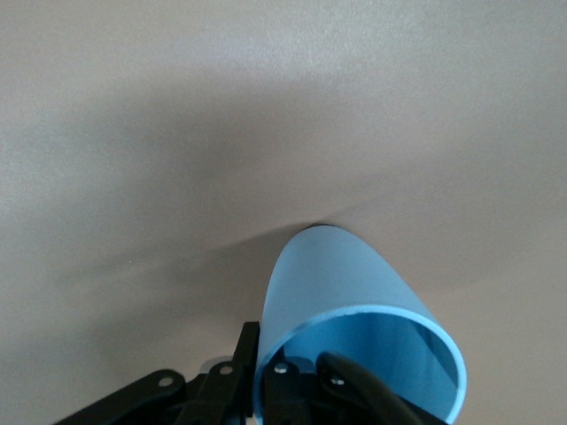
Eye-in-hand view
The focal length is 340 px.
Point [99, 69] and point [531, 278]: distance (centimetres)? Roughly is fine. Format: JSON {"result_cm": 29}
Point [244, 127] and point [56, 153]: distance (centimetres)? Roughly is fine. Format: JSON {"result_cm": 11}
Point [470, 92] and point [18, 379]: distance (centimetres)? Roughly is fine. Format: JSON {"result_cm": 35}
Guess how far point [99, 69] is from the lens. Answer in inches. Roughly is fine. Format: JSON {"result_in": 7}
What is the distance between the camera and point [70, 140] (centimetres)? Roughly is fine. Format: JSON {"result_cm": 19}
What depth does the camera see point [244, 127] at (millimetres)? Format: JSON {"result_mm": 188}
